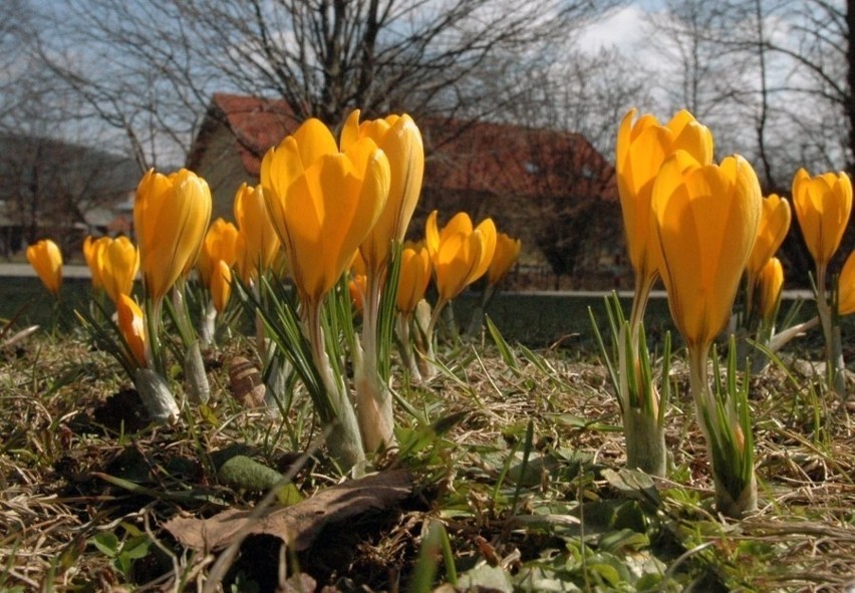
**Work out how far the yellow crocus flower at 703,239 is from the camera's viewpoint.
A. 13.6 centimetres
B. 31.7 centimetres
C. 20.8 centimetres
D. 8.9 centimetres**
B.

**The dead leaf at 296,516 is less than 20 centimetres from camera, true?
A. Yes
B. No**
B.

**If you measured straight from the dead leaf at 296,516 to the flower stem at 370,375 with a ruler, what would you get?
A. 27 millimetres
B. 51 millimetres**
B.

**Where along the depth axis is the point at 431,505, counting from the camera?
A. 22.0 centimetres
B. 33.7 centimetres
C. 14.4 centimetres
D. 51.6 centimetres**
B.

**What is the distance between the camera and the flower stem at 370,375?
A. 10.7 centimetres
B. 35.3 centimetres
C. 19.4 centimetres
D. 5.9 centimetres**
B.

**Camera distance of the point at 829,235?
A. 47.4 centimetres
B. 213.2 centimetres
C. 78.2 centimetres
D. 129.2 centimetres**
A.

